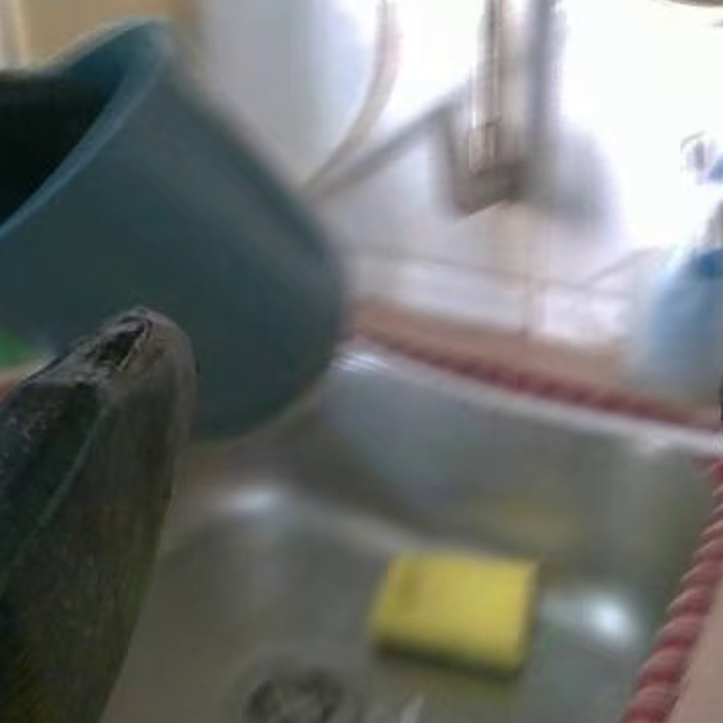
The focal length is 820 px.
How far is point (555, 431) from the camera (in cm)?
49.1
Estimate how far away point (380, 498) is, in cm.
59.4
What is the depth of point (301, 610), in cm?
55.7
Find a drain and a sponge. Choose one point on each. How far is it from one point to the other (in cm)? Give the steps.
Drain: at (299, 707), depth ≈ 48.1 cm
Sponge: at (453, 608), depth ≈ 51.4 cm
Difference in the image plane ≈ 10.6 cm
Depth difference = 51.4 - 48.1 = 3.3 cm
Straight-line distance = sqrt(difference in the image plane^2 + depth difference^2) = sqrt(10.6^2 + 3.3^2) = 11.1 cm
